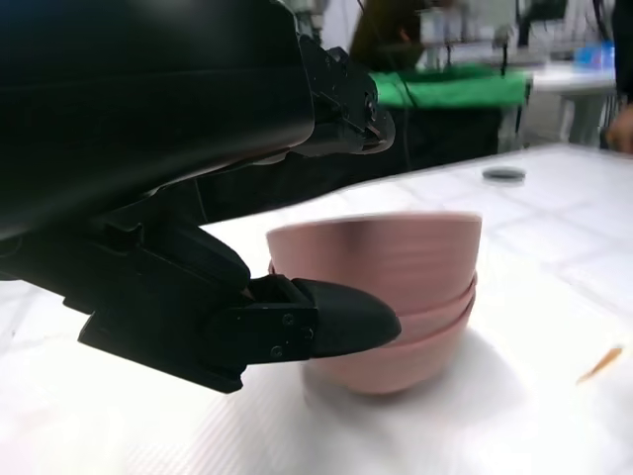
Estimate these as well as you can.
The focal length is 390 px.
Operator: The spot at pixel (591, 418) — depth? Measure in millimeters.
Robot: 206 mm.
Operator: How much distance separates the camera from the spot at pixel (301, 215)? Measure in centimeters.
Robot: 50.3 cm.
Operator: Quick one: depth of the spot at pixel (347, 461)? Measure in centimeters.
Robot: 19.6 cm.
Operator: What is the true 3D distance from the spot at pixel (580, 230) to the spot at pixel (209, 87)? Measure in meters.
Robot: 0.441 m.
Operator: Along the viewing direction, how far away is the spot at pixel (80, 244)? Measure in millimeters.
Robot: 76 mm.
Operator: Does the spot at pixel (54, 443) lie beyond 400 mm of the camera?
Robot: No.
